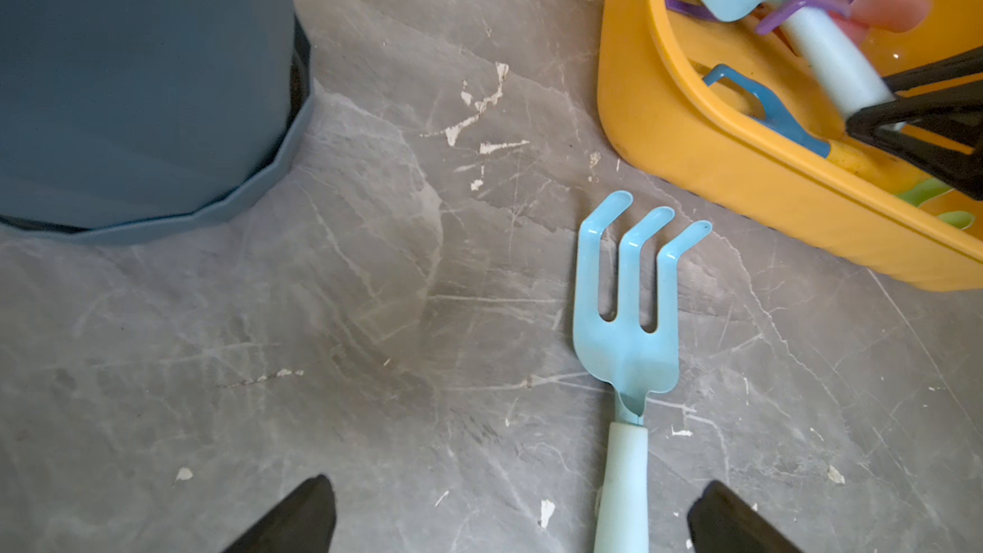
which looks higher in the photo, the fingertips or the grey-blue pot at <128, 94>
The grey-blue pot at <128, 94>.
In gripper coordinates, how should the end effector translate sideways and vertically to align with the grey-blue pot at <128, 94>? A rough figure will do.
7 cm left / 9 cm up.
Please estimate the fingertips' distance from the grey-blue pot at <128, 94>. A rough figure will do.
12 cm.
